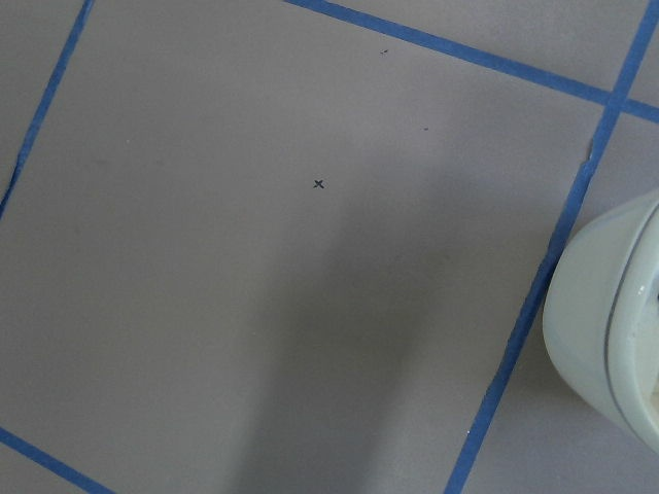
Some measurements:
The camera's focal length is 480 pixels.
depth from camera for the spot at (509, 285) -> 32.0 cm
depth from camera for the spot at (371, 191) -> 33.9 cm
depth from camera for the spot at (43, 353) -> 37.1 cm
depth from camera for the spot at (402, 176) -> 33.6 cm
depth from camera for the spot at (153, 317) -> 35.9 cm
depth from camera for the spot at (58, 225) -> 37.6 cm
